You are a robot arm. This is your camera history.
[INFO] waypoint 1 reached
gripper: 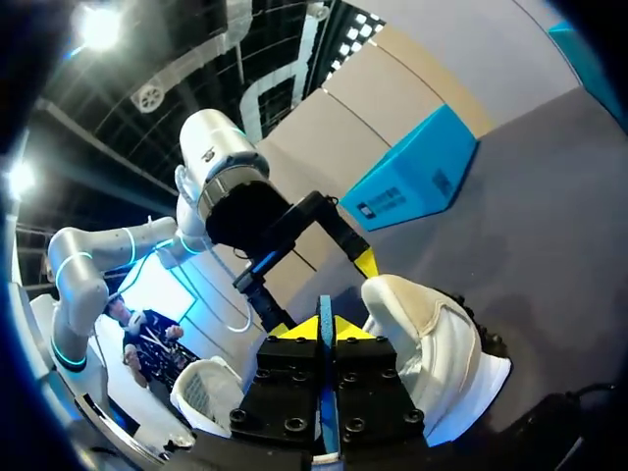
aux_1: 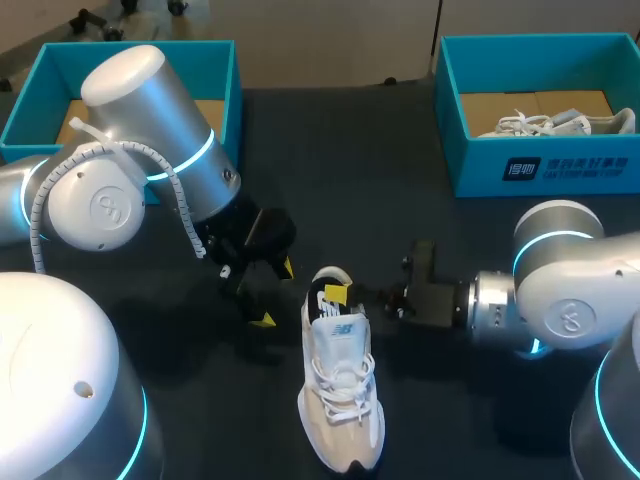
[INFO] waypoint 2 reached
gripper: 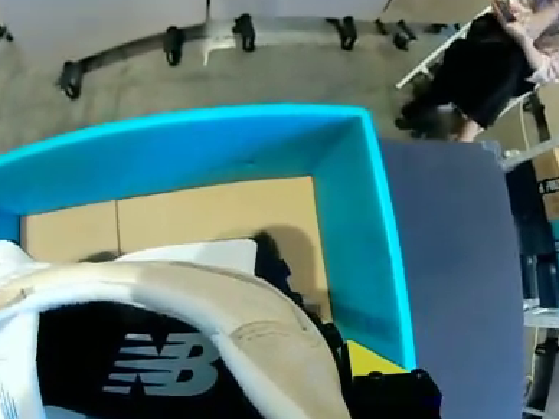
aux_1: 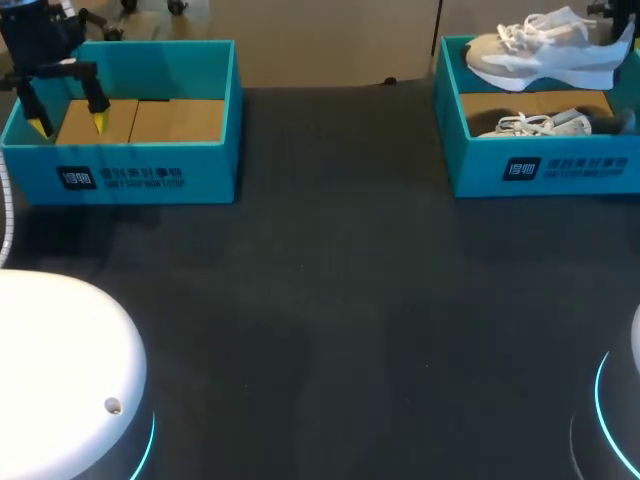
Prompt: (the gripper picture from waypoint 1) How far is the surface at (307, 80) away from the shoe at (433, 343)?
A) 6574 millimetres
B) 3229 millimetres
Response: A

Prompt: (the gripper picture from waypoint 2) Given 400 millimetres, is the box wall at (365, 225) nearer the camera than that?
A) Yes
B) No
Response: A

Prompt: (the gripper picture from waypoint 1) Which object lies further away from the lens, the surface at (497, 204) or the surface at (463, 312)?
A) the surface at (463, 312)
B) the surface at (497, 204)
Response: B

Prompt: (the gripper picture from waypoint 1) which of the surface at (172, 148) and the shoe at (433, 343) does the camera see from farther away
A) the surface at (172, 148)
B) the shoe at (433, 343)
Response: A

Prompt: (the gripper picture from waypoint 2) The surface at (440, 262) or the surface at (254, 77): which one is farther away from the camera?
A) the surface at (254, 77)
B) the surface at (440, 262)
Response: A

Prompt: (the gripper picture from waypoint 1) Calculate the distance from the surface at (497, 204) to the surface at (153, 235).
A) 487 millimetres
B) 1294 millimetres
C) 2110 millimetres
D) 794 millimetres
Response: D

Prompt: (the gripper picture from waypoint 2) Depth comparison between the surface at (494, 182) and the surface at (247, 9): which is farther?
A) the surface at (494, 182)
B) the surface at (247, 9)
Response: B

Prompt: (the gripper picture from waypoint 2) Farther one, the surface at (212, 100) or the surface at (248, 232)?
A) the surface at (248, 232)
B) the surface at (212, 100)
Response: B

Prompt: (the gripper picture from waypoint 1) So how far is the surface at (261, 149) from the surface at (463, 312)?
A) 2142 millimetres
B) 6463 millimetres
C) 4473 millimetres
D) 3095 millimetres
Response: A

